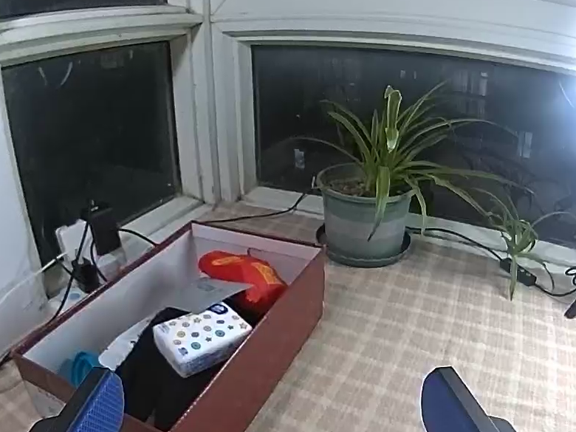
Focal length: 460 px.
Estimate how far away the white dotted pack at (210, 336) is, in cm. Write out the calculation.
Actual span ≈ 7.9 cm
Edge pixels: (161, 355), (247, 323)
Apparent span = √((247 - 161)² + (355 - 323)²) = 92 px
Depth = focal length · actual span / apparent span = 460 · 7.9 / 92 = 39.5 cm
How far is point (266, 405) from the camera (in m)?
0.440
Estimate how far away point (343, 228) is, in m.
0.659
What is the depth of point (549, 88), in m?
0.573
